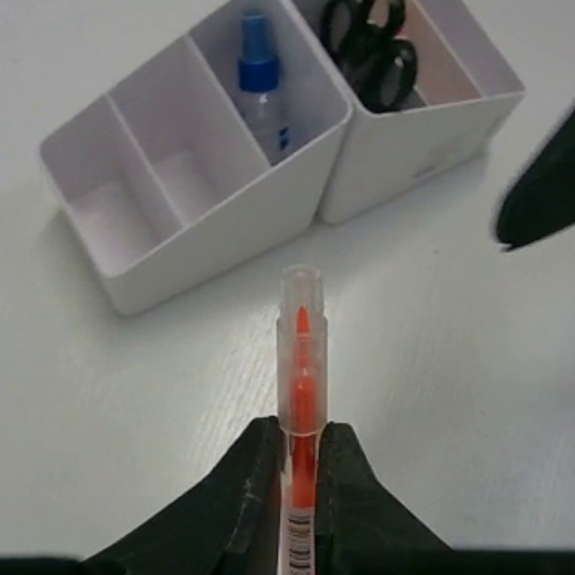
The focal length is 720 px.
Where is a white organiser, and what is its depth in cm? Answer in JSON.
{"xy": [149, 180], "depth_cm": 39.2}
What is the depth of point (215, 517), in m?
0.094
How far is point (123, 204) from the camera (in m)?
0.458
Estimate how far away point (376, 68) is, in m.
0.377
